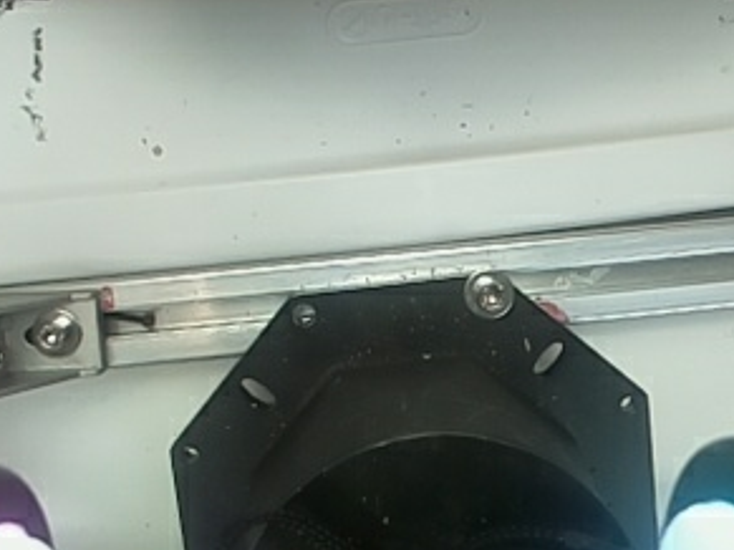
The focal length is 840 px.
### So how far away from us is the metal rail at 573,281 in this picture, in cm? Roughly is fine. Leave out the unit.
29

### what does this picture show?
A black angular plate with a big central opening sits against a silver metal rail, with a grey bracket at left and a speckled white surface behind.

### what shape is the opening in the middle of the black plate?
Round, as far as visible

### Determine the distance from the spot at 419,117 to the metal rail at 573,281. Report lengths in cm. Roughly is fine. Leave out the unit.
8

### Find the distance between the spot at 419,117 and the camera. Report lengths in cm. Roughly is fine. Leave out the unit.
28

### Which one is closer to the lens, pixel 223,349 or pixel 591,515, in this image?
pixel 591,515

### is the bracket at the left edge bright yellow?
No, it's grey

